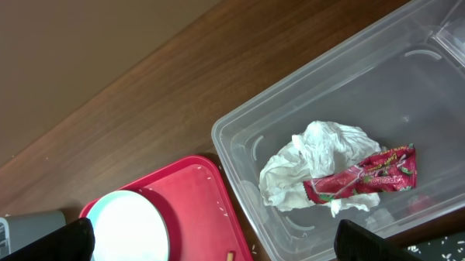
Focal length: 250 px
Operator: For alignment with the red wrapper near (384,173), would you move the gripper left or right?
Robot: right
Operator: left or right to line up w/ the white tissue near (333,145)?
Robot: right
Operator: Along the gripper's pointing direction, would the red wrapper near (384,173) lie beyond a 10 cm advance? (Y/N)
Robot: Y
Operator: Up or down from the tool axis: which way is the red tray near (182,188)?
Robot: down
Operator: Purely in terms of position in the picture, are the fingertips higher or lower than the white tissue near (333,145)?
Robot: lower
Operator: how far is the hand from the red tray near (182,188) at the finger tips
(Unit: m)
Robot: 0.330
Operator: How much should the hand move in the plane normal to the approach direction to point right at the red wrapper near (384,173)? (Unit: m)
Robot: right by 0.199, down by 0.088
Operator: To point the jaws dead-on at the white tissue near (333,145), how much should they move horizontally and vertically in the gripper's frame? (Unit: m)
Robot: right by 0.149, down by 0.069
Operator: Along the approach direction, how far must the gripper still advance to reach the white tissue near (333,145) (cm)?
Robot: 21.5
